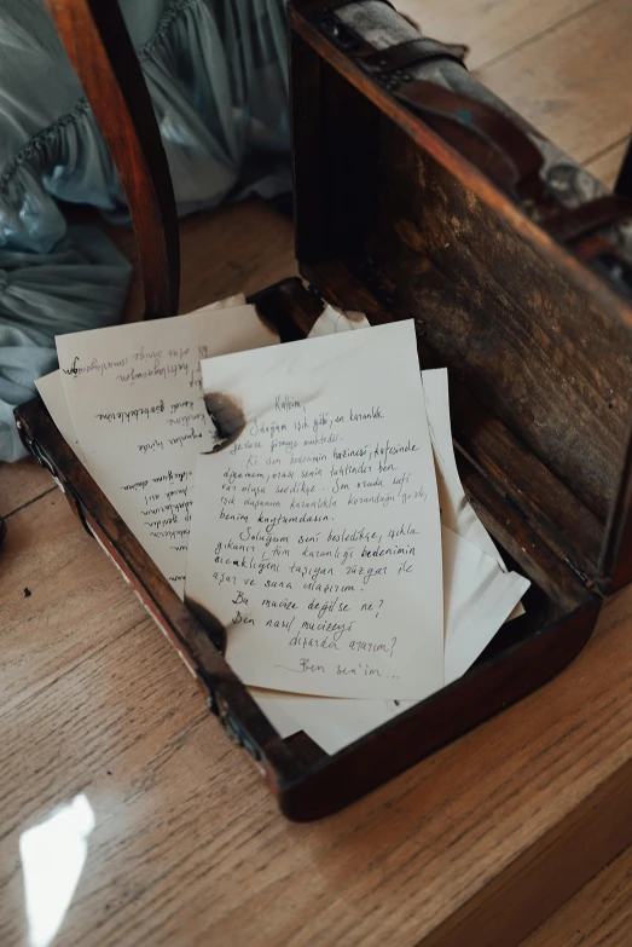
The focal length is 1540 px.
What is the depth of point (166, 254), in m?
1.256
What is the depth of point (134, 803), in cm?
110.0
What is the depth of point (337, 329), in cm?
125.4
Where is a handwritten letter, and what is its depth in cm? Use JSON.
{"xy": [324, 518], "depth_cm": 118.7}
